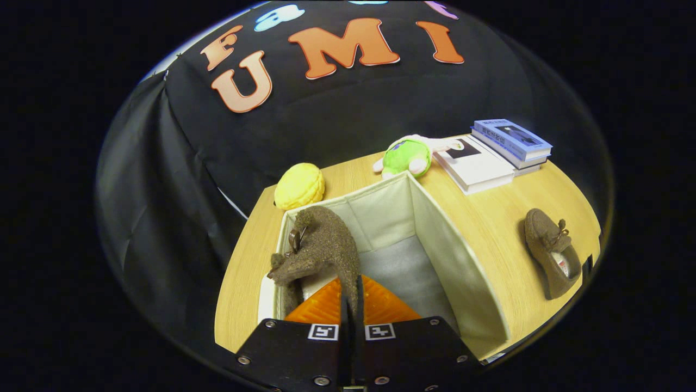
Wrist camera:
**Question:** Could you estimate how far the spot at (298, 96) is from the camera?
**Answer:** 21.4 inches

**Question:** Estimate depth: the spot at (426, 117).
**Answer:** 24.2 inches

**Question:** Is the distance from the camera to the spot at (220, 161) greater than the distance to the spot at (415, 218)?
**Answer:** yes

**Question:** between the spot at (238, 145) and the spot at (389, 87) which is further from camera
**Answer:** the spot at (238, 145)

